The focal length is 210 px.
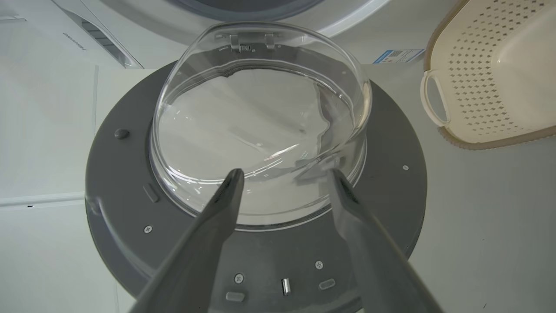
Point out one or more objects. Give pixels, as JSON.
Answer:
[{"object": "basket", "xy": [477, 65]}, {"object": "glass bowl", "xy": [260, 130]}, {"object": "door", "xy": [391, 174]}]

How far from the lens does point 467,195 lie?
0.491 meters
